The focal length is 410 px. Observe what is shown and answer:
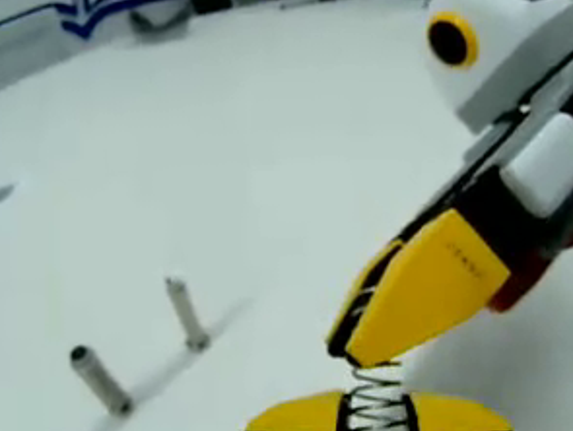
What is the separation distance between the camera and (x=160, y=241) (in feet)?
1.113

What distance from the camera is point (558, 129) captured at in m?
0.104

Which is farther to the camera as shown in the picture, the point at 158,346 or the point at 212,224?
the point at 212,224

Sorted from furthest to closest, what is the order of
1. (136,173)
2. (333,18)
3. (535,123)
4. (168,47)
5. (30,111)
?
(333,18) → (168,47) → (30,111) → (136,173) → (535,123)

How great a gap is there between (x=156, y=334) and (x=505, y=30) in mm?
266

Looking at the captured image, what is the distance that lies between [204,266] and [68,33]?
7.091ft

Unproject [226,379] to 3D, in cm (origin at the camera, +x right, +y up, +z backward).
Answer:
(-3.9, -9.8, -23.4)

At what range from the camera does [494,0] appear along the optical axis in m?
0.136

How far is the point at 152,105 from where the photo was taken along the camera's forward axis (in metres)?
0.589

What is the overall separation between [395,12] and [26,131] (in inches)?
43.27

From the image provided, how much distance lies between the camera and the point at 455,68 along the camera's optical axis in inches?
6.53

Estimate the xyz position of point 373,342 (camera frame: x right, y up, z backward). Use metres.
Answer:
(0.023, -0.035, -0.108)

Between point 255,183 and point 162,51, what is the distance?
0.632 meters

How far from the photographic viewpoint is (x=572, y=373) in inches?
7.96

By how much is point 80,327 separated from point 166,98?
16.86 inches

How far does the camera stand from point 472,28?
5.76 inches

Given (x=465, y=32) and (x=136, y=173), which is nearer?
(x=465, y=32)

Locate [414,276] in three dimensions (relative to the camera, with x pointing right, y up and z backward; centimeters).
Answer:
(3.4, -1.7, -10.7)

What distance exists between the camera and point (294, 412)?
9.0 centimetres

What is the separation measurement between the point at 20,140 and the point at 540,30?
66.9 cm

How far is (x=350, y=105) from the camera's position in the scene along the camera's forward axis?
541mm

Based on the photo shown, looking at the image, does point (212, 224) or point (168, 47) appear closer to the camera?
point (212, 224)

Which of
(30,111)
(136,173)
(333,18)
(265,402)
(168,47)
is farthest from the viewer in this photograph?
(333,18)
